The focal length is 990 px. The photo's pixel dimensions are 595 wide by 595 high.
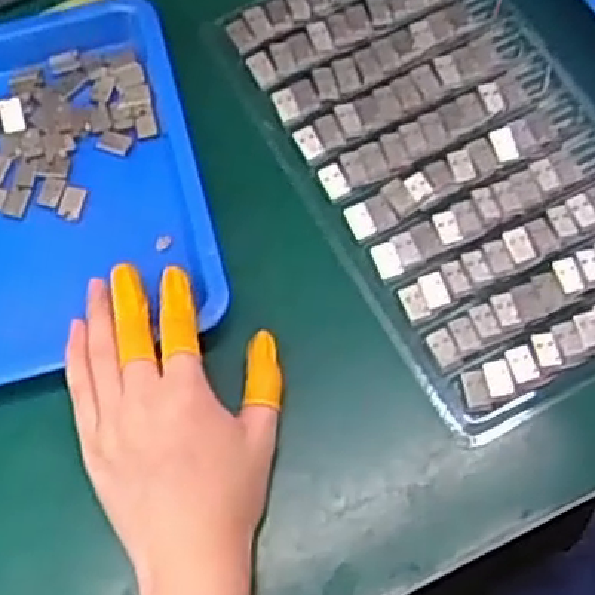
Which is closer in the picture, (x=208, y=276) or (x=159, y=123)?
(x=208, y=276)

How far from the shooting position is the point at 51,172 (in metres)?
0.554

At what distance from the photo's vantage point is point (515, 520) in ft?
1.559

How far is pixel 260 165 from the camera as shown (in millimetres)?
580

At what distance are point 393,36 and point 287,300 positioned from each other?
0.166m

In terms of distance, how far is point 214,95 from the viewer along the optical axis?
1.973 ft

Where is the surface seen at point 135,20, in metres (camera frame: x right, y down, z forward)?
(-0.094, -0.160, 0.580)

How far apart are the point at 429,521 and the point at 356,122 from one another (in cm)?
22.6

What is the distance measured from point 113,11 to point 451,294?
25.5cm

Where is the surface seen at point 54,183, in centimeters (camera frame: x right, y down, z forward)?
(-13.5, -6.3, 55.1)

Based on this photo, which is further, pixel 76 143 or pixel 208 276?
pixel 76 143

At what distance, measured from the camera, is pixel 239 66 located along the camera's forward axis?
1.927 feet

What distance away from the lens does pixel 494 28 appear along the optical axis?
0.580 metres

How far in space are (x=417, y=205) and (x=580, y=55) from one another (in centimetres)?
13.5

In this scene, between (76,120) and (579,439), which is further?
(76,120)

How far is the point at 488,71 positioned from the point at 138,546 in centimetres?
32.9

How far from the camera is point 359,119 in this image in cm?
56.3

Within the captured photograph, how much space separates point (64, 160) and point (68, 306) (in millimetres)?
87

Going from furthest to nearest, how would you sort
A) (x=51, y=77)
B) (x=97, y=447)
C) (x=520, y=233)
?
(x=51, y=77)
(x=520, y=233)
(x=97, y=447)

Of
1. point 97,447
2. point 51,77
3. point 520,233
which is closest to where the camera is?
point 97,447

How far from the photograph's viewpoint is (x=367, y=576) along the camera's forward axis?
18.39 inches

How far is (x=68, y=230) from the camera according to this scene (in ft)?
1.788

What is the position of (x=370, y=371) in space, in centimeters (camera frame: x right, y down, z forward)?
(3.8, 3.9, 51.6)
